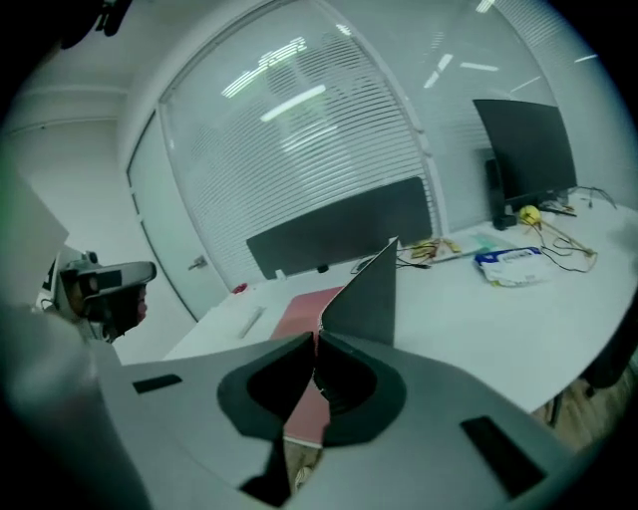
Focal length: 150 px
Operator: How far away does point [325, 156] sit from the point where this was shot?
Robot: 51.8 cm
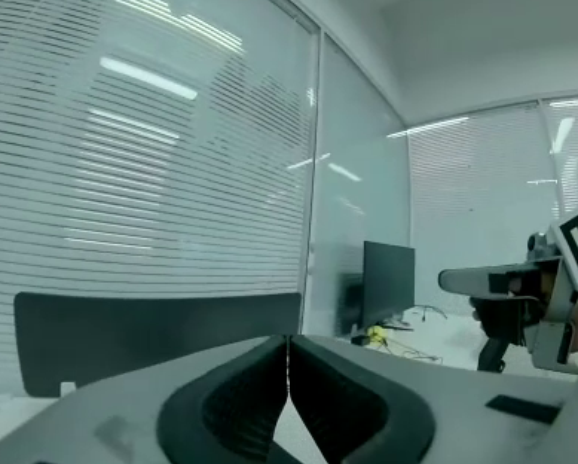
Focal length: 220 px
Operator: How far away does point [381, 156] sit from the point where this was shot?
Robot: 136.3 cm
